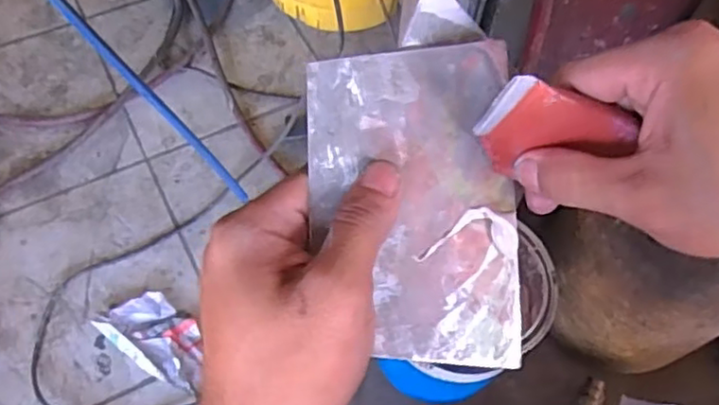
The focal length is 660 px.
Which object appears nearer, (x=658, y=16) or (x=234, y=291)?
(x=234, y=291)

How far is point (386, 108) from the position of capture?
0.27 m

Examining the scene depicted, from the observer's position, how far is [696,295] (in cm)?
58.3

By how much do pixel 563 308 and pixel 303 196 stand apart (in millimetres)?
572

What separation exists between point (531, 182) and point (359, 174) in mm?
77

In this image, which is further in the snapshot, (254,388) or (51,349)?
(51,349)

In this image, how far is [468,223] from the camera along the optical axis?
11.24 inches

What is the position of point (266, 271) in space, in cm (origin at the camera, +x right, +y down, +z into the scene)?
(-3.3, 2.4, 23.1)

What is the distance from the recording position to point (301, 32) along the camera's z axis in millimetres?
1091

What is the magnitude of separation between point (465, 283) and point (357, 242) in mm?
69

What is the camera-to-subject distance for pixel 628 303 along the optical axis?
659 millimetres

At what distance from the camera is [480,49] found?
0.29 m

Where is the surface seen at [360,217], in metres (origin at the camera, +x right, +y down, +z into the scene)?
(0.001, 0.005, 0.245)

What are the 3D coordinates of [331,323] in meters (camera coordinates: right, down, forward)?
(-0.009, 0.040, 0.219)

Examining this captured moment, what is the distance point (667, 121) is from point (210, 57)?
0.89m

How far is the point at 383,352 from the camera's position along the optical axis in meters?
0.27

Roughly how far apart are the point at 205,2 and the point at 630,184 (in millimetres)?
992

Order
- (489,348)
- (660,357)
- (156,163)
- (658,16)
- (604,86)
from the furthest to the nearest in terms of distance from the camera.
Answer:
(156,163)
(660,357)
(658,16)
(489,348)
(604,86)

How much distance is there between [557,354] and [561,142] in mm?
591

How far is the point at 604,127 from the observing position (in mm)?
269

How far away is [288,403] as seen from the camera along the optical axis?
21.8cm

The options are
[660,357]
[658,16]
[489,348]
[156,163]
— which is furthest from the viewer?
[156,163]
